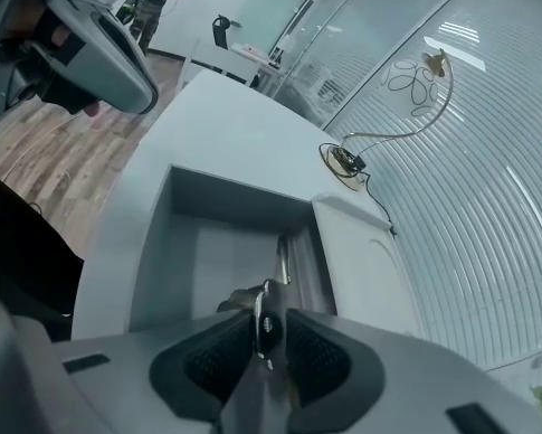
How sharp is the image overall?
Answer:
Somewhat soft and blurry
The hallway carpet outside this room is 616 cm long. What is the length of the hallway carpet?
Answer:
The hallway carpet is 616 cm long.
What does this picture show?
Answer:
A wide-angle view from a gripper shows its dark fingers holding a shiny metal object over an open grey bin on a white table, with a lamp and a corrugated translucent wall behind.
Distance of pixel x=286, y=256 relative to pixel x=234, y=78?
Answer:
~93.4 cm.
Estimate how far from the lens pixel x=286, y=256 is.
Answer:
~17.0 cm.
